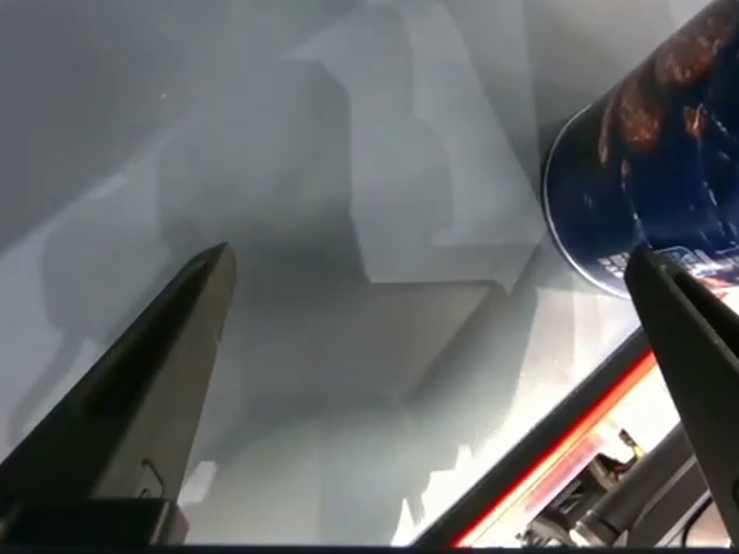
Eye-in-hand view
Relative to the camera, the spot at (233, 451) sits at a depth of 6 inches.
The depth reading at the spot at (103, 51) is 6 inches.
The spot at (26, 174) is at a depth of 6 inches.
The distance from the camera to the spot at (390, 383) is 6 inches.
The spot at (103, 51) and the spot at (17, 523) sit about 6 inches from each other.
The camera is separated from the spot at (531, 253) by 6 inches.
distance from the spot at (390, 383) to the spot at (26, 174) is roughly 5 inches
